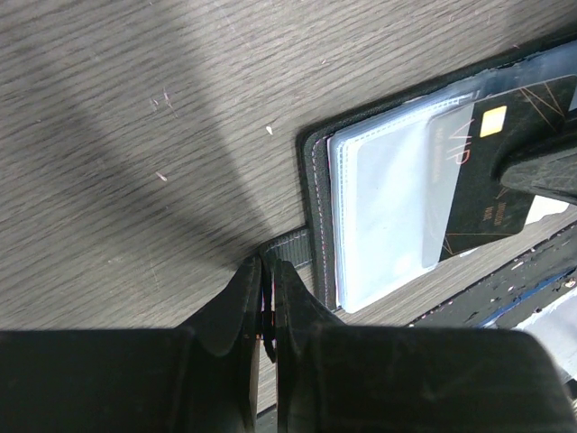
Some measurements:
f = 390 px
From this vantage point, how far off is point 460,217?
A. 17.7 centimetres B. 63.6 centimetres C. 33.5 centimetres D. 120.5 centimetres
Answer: A
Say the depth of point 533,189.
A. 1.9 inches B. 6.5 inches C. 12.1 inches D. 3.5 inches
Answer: B
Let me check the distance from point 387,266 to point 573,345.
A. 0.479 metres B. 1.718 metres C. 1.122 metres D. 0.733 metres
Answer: A
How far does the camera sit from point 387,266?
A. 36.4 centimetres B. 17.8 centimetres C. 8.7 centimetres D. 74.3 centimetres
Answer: B
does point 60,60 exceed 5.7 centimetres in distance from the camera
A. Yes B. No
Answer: A
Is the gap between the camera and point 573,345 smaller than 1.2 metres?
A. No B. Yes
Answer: B
